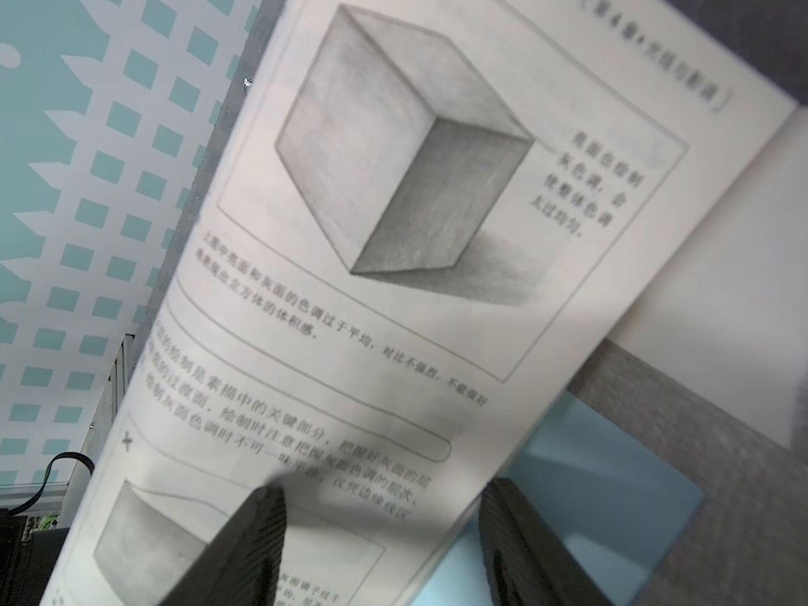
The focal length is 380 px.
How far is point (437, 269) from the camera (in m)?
0.082
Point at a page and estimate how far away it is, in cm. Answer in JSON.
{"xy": [493, 137], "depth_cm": 7.1}
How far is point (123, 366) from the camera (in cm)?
52.8
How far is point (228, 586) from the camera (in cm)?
6.3
